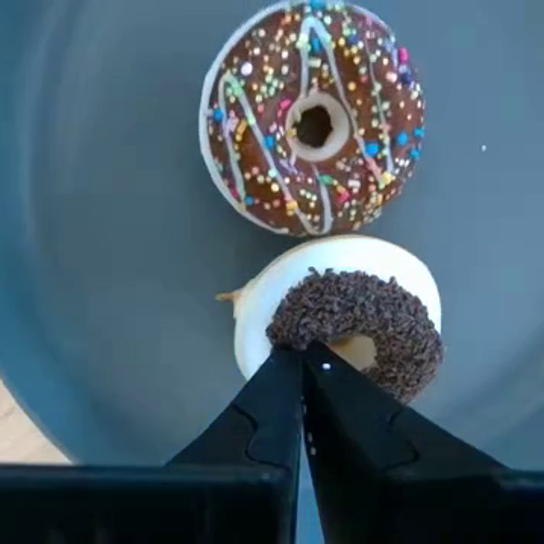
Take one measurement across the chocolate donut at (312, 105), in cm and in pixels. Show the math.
Real size ≈ 4.6 cm
Edge pixels: (200, 118), (423, 118)
Size in pixels = 423 - 200 = 223 px
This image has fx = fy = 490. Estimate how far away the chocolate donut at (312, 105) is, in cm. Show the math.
Depth = focal length * real size / size in pixels = 490 * 4.6 / 223 = 10.1 cm
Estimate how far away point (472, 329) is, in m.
0.148
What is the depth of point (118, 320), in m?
0.125
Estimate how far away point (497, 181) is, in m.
0.133
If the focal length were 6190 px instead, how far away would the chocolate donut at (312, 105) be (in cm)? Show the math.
Depth = focal length * real size / size in pixels = 6190 * 4.6 / 223 = 127.7 cm
